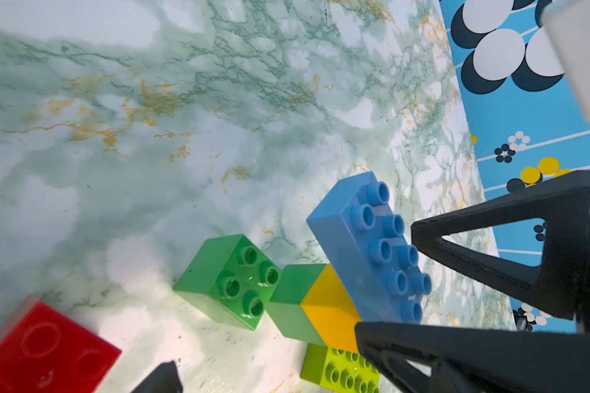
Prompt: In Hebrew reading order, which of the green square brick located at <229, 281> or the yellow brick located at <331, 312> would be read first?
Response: the yellow brick

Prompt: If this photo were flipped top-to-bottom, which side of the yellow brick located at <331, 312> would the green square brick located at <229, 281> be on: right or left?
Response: left

